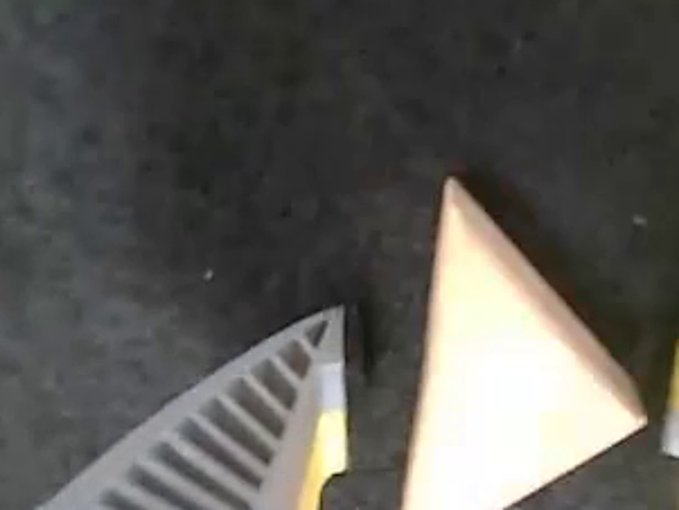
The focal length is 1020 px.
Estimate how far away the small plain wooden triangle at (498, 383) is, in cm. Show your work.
Physical span ≈ 2.4 cm
Opposite edges: (422, 373), (641, 402)
Apparent span = √((641 − 422)² + (402 − 373)²) = 221 px
Depth = focal length × physical span / apparent span = 1020 × 2.4 / 221 = 11.1 cm
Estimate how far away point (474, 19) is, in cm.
9.8
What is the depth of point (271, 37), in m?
0.098
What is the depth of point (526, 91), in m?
0.102
